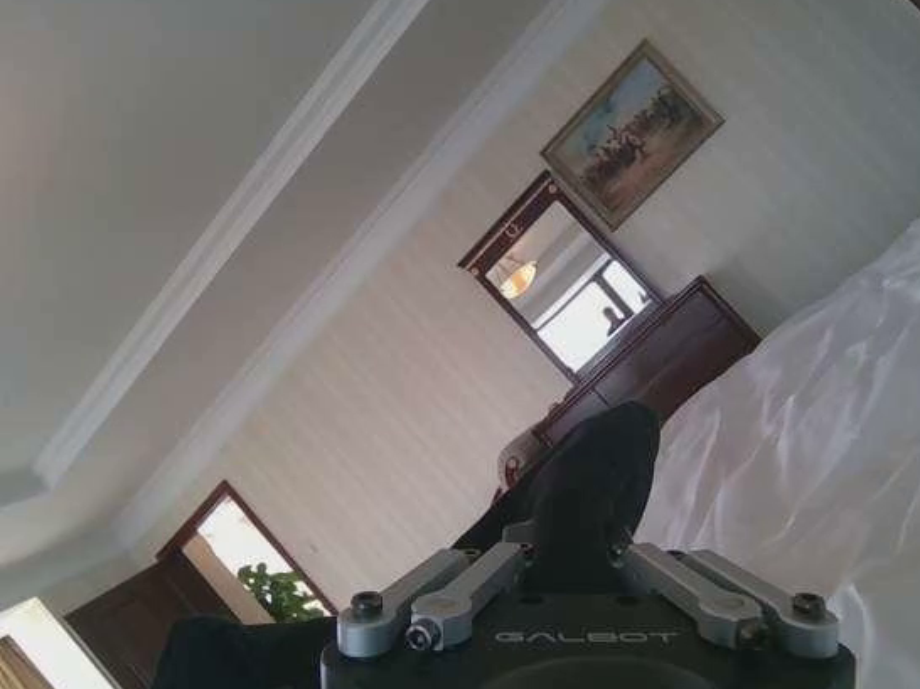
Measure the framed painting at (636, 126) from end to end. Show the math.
True size ≈ 80.2 cm
Edges: (572, 190), (685, 79)
Size in pixels = √((685 - 572)² + (190 - 79)²) = 158 px
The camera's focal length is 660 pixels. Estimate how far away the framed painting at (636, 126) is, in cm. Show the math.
Distance = focal length × true size / size in pixels = 660 × 80.2 / 158 = 335.0 cm
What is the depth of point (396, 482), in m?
4.21
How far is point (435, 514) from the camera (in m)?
4.17
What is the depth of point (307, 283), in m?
3.94
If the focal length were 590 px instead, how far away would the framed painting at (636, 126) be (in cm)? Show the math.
Distance = focal length × true size / size in pixels = 590 × 80.2 / 158 = 299.5 cm
